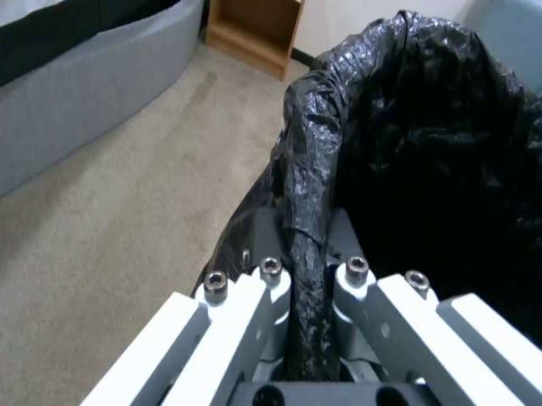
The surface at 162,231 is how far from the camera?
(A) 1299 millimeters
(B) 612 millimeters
B
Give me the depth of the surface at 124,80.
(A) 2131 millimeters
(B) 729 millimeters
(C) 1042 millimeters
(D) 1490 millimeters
B
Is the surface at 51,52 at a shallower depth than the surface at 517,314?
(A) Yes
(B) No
B
